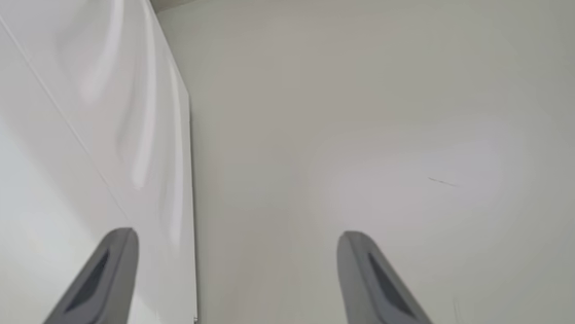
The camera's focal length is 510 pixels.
- What depth would a depth sensor at the camera report for pixel <315, 29>?
- 0.791 m.
- For my depth test, please say which of pixel <54, 210> and pixel <467, 271> is the farther object.
- Pixel <467, 271>.
- depth from camera for pixel <457, 180>
- 0.523 m.
- What's the camera's distance to pixel <143, 0>?
- 0.558 m.
